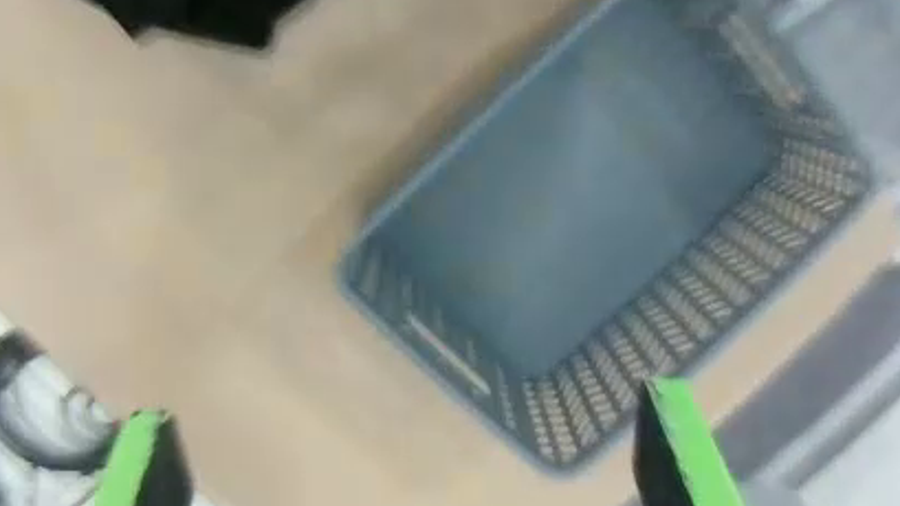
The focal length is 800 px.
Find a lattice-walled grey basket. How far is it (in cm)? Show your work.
Location: (639, 190)
Opposite edges: (498, 97), (725, 337)
Size in the image = √((725 - 498)² + (337 - 97)²) = 330 px
Physical size ≈ 23.1 cm
Distance = focal length × physical size / size in the image = 800 × 23.1 / 330 = 56.0 cm
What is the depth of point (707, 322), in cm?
52.4
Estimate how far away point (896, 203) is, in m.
1.528
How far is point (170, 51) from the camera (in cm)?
55.0
